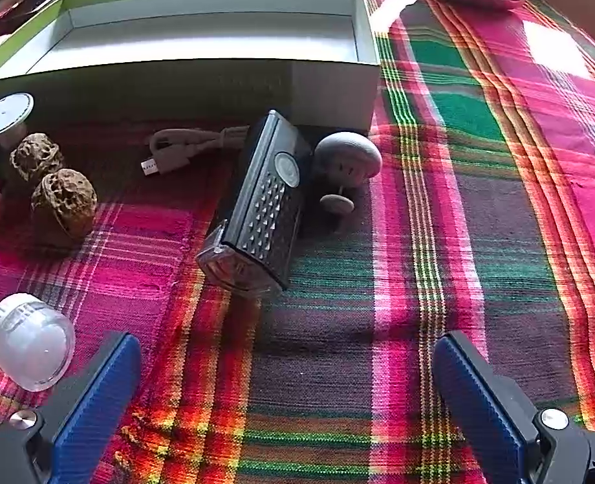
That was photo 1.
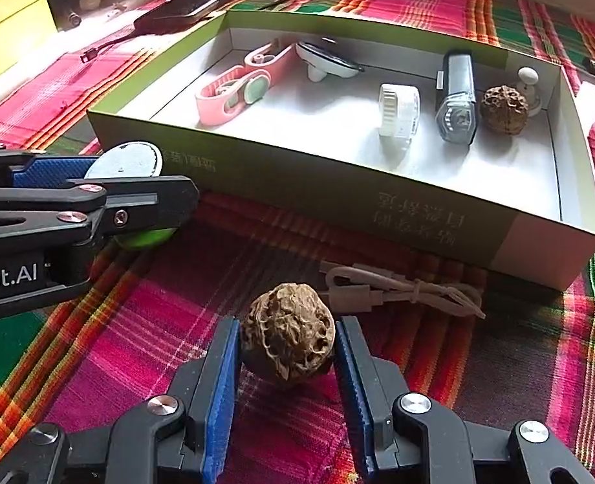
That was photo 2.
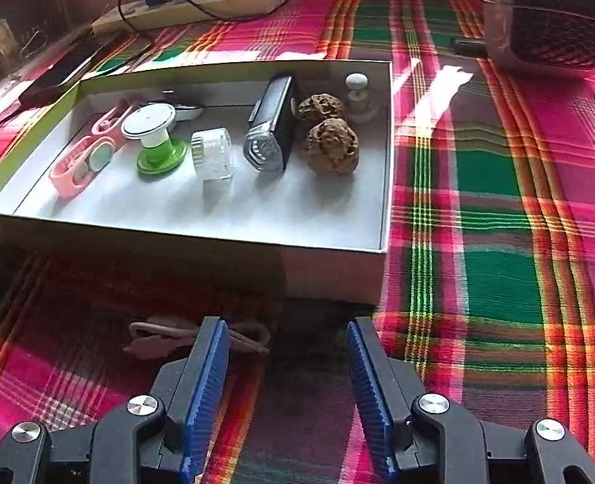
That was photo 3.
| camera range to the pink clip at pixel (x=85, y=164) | 22.8 cm |
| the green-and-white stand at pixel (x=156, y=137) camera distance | 21.4 cm |
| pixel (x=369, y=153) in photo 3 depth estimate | 21.7 cm |
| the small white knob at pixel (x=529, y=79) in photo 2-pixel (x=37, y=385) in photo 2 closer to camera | Pixel (x=37, y=385) in photo 2 |
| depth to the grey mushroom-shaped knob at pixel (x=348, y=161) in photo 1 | 14.3 cm |
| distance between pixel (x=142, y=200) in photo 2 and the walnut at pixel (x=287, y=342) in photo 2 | 6.3 cm |
